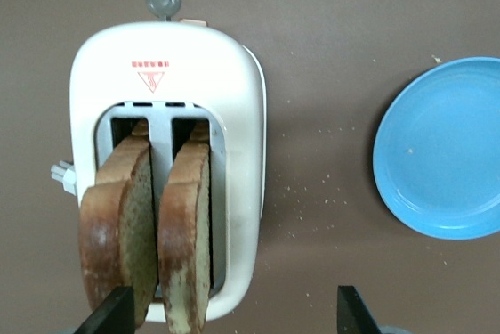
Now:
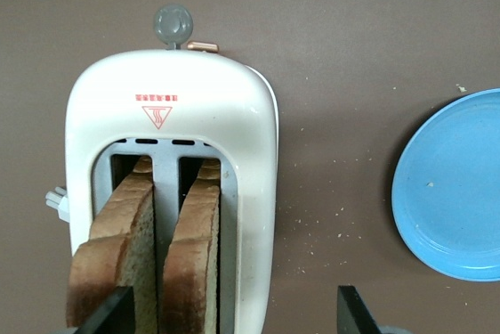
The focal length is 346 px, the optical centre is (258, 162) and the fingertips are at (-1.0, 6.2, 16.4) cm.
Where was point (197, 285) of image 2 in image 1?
[188, 216]
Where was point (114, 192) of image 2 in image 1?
[115, 150]
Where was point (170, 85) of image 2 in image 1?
[162, 52]
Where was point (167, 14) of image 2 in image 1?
out of view
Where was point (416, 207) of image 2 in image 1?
[397, 173]
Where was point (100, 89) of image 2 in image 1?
[100, 57]
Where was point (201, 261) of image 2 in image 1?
[191, 197]
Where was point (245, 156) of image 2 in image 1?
[232, 115]
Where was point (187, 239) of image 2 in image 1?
[179, 182]
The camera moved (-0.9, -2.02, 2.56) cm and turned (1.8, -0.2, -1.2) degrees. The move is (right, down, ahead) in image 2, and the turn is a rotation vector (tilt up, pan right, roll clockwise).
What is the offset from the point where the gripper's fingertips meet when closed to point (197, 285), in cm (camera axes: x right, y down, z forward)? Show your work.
Match in image 1: (188, 216)
Lens distortion: small
Without the rotation = (188, 216) rotated by (-1.8, 0.2, 1.2) degrees = (188, 226)
Disparity in y = 226 - 285 = -59 px
Pixels from centre = 226 - 162 = 64 px
Depth = (focal length * move down - pixels from centre * move ahead) / disparity = (346 * (-2.02) - 64 * 2.56) / (-59) = (-698.92 - 163.84) / (-59) = -862.76 / (-59) = 14.6 cm
Right of the camera = (x - centre x) * depth / focal length = (197 - 258) * 14.6 / 346 = -2.6 cm
Down from the camera = (y - centre y) * depth / focal length = (285 - 162) * 14.6 / 346 = 5.2 cm
From the fingertips = (right, down, depth) - fingertips = (-2.6, 5.2, 14.6) - (-1.0, 6.2, 16.4) = (-1.6, -1.0, -1.8) cm
Would the fingertips close on that exact spot? maybe
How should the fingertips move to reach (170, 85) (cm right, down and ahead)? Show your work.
Match in image 1: (162, 52)
Lens distortion: small
Without the rotation = (162, 52) rotated by (-1.8, 0.2, 1.2) degrees = (166, 62)
Disparity in y = 62 - 85 = -23 px
Pixels from centre = 62 - 162 = -100 px
Depth = (focal length * move down - pixels from centre * move ahead) / disparity = (346 * (-2.02) - (-100) * 2.56) / (-23) = (-698.92 - (-256)) / (-23) = -442.92 / (-23) = 19.3 cm
Right of the camera = (x - centre x) * depth / focal length = (170 - 258) * 19.3 / 346 = -4.9 cm
Down from the camera = (y - centre y) * depth / focal length = (85 - 162) * 19.3 / 346 = -4.3 cm
From the fingertips = (right, down, depth) - fingertips = (-4.9, -4.3, 19.3) - (-1.0, 6.2, 16.4) = (-3.9, -10.5, 2.9) cm
Would the fingertips close on that exact spot? no
